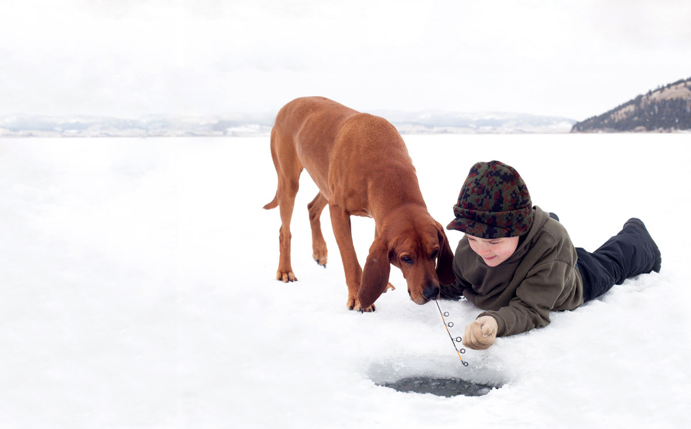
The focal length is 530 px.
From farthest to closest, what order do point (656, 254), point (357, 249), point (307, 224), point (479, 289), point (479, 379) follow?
point (307, 224) > point (357, 249) > point (656, 254) > point (479, 289) > point (479, 379)

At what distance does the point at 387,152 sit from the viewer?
10.2 ft

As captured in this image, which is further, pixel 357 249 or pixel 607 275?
pixel 357 249

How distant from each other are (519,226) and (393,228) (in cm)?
60

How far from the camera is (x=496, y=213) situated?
8.02ft

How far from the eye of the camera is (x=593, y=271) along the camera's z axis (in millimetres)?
3016

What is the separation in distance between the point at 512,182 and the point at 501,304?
71 centimetres

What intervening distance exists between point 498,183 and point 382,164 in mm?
753

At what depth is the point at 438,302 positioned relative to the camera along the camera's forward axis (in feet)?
10.1

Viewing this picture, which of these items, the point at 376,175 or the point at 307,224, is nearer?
the point at 376,175

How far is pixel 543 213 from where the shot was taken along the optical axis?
274cm

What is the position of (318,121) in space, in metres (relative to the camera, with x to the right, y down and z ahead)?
(-0.19, -0.64, 3.70)

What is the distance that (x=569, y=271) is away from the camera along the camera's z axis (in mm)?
2684

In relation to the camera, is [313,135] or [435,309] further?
[313,135]

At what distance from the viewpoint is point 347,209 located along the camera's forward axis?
3.11 meters

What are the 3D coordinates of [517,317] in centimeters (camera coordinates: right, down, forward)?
(83, 49, 255)

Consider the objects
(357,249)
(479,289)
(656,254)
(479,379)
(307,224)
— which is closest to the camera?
(479,379)

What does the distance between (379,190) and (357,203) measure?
21cm

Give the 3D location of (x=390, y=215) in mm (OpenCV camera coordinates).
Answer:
(234, 3, 2752)

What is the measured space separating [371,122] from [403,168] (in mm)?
470

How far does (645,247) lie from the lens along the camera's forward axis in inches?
136

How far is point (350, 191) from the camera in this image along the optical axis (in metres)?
3.05

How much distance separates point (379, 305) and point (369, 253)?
583mm
